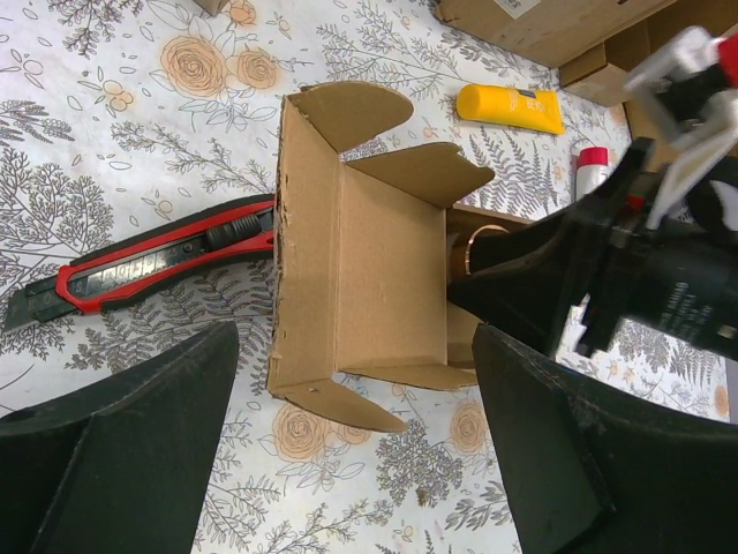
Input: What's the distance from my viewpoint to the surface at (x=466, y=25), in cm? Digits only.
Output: 40
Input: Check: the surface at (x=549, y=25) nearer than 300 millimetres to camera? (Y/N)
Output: N
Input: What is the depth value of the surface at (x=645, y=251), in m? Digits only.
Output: 0.20
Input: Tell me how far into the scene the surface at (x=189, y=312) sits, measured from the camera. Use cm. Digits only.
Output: 26
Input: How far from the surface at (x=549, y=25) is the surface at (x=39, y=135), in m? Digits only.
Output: 0.41
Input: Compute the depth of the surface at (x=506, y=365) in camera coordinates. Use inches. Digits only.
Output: 5
